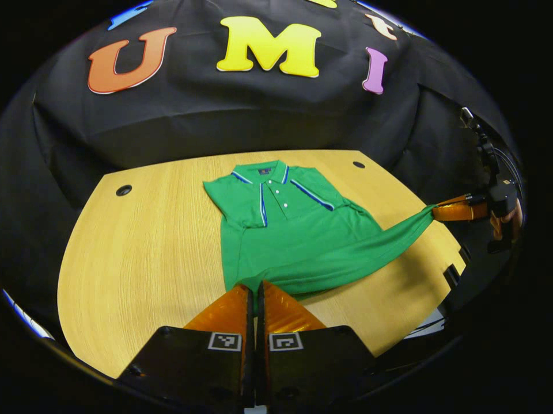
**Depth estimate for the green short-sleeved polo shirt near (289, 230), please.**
34.7 centimetres

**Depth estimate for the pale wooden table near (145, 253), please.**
25.5 centimetres

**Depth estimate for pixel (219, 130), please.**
53.4 centimetres

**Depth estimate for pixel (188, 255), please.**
27.3 centimetres

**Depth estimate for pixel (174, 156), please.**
53.4 centimetres

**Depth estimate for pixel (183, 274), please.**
24.3 centimetres

